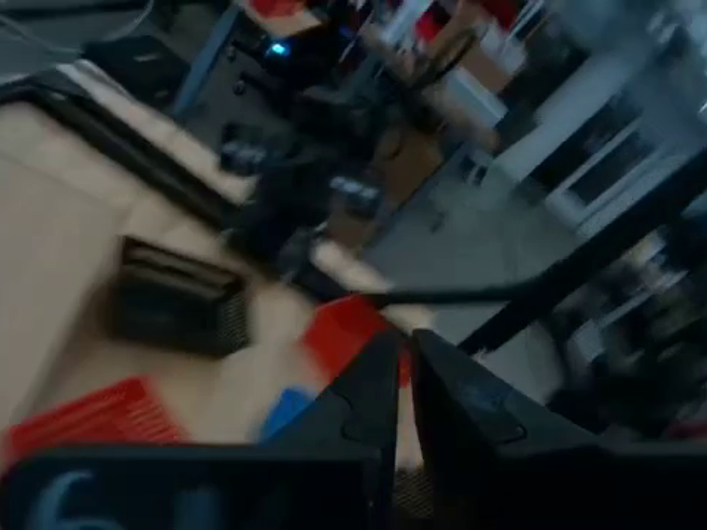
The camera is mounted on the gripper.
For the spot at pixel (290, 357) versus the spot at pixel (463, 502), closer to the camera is the spot at pixel (463, 502).
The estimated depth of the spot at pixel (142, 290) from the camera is twenty inches.
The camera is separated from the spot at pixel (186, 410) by nineteen inches.
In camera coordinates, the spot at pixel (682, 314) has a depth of one hundred fifty-seven inches.
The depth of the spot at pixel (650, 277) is one hundred seventy-one inches.
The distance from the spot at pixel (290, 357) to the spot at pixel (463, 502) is twenty-three inches.
